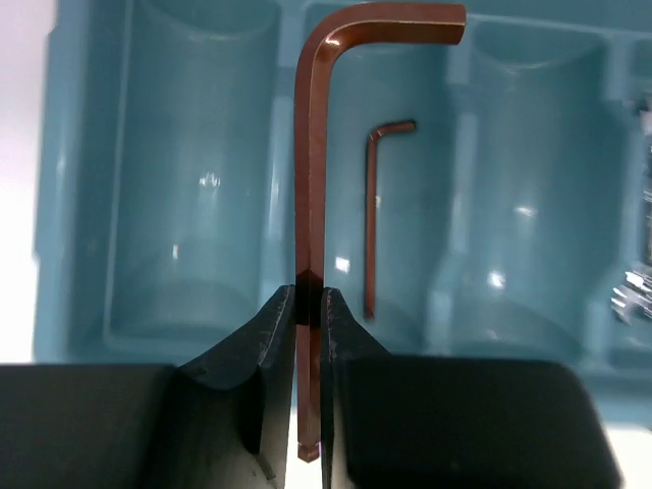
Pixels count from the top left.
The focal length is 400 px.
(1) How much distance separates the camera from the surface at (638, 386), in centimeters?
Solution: about 27.5cm
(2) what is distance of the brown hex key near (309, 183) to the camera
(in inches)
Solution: about 4.9in
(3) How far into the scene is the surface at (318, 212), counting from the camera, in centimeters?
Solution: about 13.0cm
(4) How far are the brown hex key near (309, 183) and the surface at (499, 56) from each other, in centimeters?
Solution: about 26.2cm
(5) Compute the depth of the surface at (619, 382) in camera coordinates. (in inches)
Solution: about 10.9in
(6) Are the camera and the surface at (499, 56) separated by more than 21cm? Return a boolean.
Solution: true
